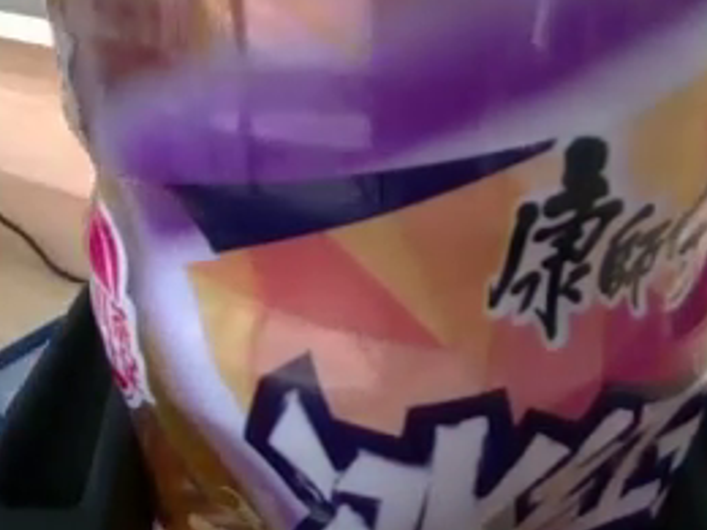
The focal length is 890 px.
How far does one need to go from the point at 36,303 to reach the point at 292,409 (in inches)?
22.55

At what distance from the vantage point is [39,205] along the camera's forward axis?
0.77m

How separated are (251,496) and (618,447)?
0.106ft

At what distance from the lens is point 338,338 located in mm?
68

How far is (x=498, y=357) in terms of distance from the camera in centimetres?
7.0

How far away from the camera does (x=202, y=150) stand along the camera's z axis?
0.07 m

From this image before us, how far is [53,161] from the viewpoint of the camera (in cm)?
80.9

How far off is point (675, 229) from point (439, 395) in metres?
0.02

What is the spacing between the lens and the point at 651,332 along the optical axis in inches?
2.94

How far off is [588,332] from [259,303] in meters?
0.03

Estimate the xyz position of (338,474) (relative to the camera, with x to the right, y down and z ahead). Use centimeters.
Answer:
(-0.1, 1.7, 7.3)

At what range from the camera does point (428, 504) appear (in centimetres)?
7.4

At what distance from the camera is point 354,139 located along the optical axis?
0.06 metres

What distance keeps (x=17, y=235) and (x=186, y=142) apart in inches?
27.29

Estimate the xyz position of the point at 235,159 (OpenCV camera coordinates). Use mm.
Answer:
(-9, -8, 64)

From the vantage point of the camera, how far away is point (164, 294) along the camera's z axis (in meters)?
0.07

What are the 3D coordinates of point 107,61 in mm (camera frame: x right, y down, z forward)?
(-19, -15, 66)
